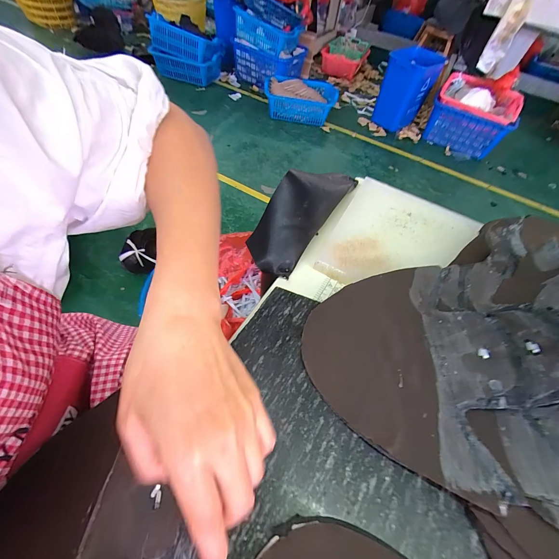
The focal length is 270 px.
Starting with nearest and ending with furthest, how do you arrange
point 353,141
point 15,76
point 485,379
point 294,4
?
1. point 15,76
2. point 485,379
3. point 294,4
4. point 353,141

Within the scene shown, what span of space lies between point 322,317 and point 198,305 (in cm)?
13.7

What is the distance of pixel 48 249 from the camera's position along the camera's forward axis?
0.677ft

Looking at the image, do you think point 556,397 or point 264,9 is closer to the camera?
point 556,397

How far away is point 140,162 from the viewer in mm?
222

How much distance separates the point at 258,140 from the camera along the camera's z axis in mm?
1808

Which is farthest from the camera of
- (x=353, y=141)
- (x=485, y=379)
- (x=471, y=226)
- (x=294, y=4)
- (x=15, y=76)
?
(x=353, y=141)

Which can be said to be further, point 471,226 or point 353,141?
point 353,141

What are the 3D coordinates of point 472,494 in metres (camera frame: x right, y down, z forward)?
(0.132, 0.147, 0.186)

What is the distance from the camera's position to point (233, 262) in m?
1.071

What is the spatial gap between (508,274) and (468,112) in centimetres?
182.2

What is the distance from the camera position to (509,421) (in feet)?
0.670

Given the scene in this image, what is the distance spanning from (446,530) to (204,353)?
21.4 cm

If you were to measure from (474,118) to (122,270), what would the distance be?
80.95 inches

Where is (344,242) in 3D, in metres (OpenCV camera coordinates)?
(0.080, -0.046, 0.334)

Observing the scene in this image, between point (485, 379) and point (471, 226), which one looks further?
point (471, 226)

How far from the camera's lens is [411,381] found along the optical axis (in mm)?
233

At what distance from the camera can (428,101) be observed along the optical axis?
190.1cm

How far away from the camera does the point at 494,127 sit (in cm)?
153.9

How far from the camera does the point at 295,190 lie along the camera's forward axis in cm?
32.8

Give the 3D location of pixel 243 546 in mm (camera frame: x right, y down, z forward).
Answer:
(-23, 175, 177)

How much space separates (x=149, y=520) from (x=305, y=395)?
0.134m

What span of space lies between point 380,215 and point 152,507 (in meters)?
0.376
